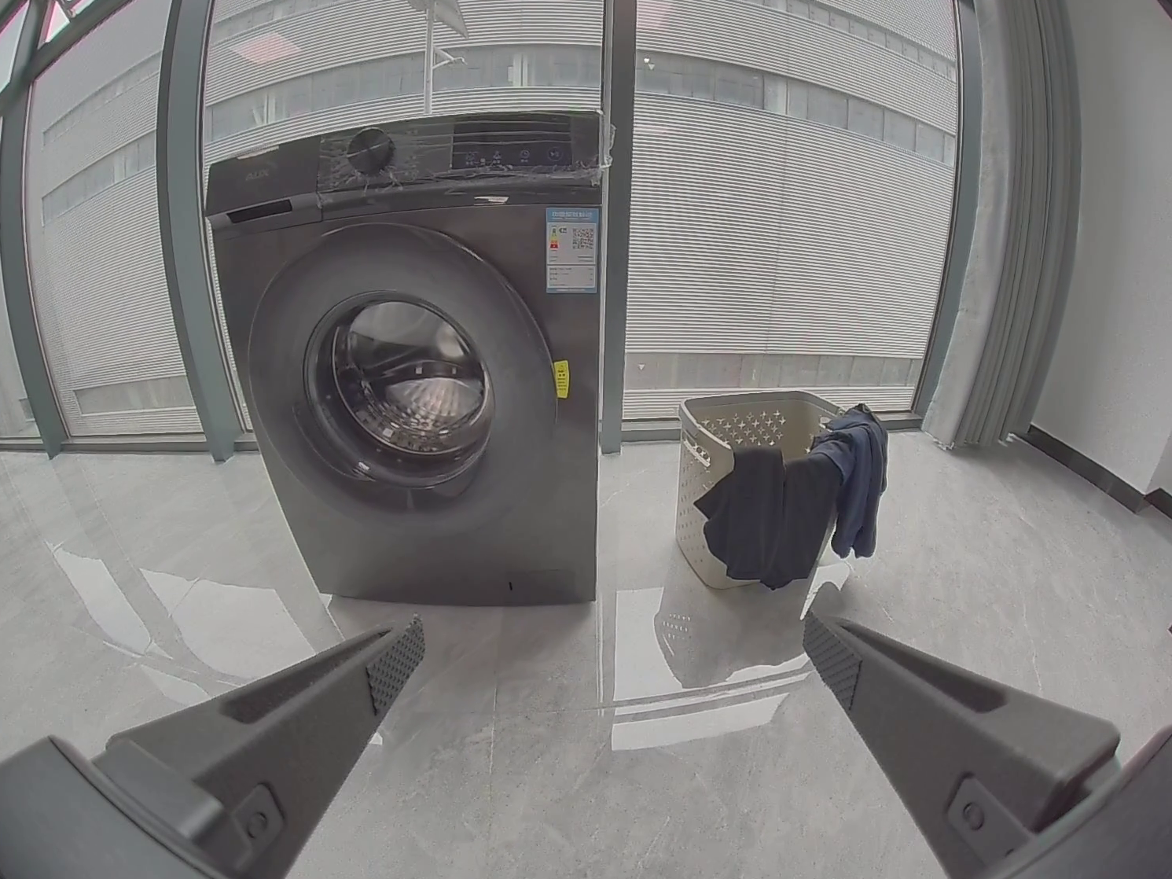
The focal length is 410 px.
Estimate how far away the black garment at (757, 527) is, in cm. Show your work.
Physical size ≈ 22.3 cm
Edge pixels: (742, 579), (781, 452)
Size in pixels = √((781 - 742)² + (579 - 452)²) = 133 px
Distance = focal length · physical size / size in pixels = 410 · 22.3 / 133 = 68.7 cm
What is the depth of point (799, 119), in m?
1.112
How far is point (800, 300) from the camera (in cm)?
138.5
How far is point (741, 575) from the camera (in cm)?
64.8
